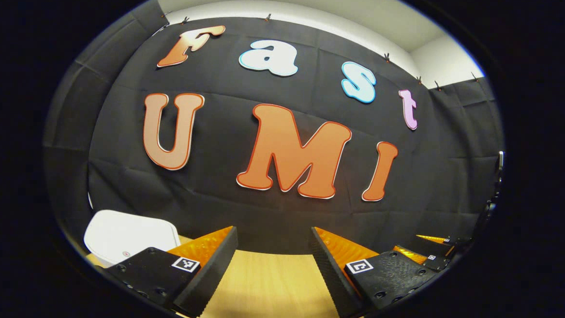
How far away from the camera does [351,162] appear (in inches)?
21.23

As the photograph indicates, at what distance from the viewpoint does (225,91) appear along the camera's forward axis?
0.455 meters

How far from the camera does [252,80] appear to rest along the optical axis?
0.468 meters

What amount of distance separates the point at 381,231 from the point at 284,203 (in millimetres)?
527

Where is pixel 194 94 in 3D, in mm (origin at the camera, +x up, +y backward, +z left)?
(237, -399, 280)

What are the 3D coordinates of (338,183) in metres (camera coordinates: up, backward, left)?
(-0.101, -0.537, -0.206)

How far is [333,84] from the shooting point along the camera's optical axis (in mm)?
517

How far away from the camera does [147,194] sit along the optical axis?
0.425 m

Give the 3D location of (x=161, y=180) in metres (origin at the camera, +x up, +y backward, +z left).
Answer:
(-0.095, -0.438, 0.444)

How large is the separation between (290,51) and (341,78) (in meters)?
0.243

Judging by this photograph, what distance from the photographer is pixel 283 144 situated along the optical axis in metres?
0.480

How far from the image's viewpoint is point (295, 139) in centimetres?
48.5

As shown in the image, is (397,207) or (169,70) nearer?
(169,70)

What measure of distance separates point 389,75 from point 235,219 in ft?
3.489

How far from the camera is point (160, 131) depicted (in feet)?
1.389

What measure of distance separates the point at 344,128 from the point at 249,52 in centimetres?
49.4

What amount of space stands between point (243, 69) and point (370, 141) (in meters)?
0.583

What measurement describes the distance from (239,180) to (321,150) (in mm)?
291

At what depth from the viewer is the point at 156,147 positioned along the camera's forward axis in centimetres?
42.2
